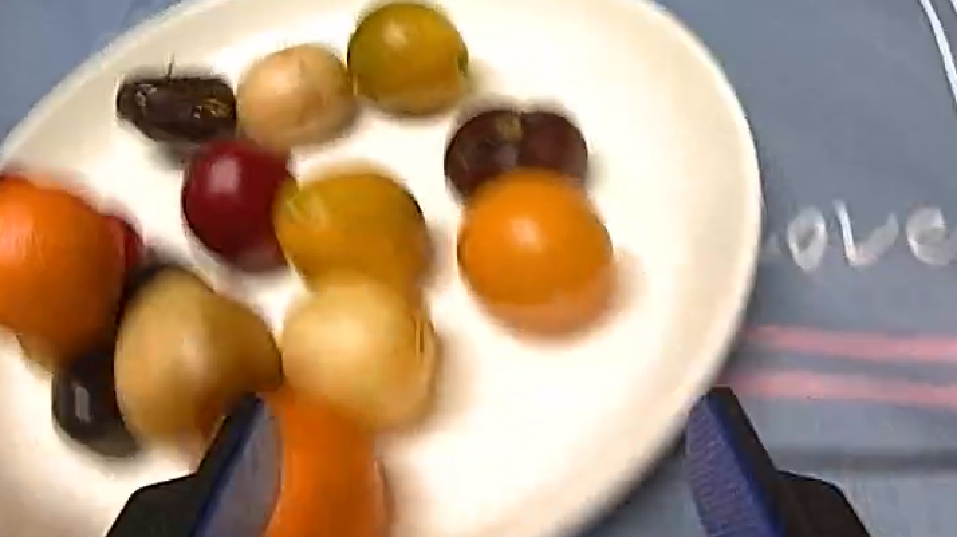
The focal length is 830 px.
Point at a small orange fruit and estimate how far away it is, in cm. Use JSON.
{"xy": [42, 251], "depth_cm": 17.8}
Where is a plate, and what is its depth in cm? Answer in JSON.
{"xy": [540, 433], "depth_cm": 19.1}
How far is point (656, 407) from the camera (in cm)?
16.4
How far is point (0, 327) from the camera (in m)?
0.184
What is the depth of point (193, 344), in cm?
17.7
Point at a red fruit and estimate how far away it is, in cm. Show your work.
Location: (228, 197)
Edges: (229, 262), (239, 140)
Size in pixels = sqrt((239 - 229)^2 + (262 - 140)^2) = 122 px
True size ≈ 3.5 cm
Depth = focal length * true size / size in pixels = 830 * 3.5 / 122 = 23.8 cm
